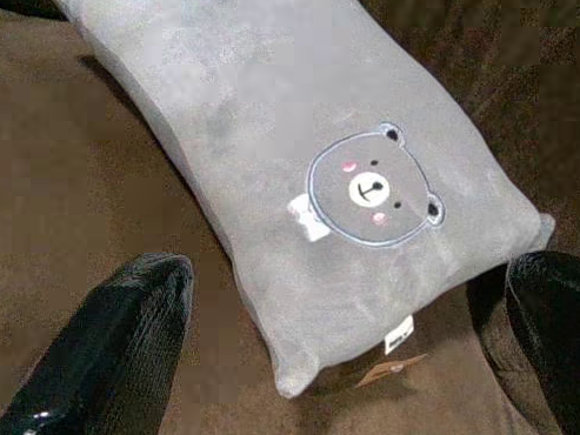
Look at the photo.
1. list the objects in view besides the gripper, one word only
pillow
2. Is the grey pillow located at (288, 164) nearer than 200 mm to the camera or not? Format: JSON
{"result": false}
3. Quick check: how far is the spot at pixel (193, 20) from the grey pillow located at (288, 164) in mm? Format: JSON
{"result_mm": 146}
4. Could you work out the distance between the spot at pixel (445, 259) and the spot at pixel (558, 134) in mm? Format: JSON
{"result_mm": 199}
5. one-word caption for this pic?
Pillow
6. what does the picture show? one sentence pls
A grey plush pillow with an embroidered bear face lies on a brown surface, with black gripper fingers at the lower left and right edges.
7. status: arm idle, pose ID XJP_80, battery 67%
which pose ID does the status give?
XJP_80
